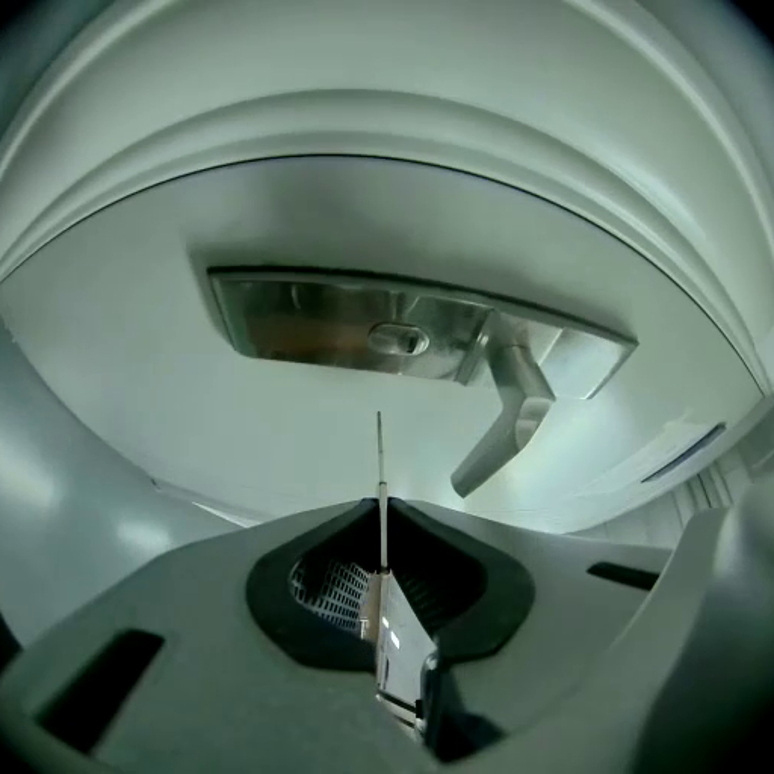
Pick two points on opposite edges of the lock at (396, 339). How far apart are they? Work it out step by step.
Physical span ≈ 3.8 cm
Edges: (368, 339), (428, 339)
Span in pixels = 428 - 368 = 60 px
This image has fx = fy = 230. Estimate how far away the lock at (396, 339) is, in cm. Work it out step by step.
Depth = focal length · physical span / span in pixels = 230 · 3.8 / 60 = 14.6 cm
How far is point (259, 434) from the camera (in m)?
0.283
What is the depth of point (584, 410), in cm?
19.5
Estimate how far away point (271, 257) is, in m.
0.116
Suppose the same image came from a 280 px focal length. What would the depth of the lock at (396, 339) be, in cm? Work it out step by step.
Depth = focal length · physical span / span in pixels = 280 · 3.8 / 60 = 17.7 cm
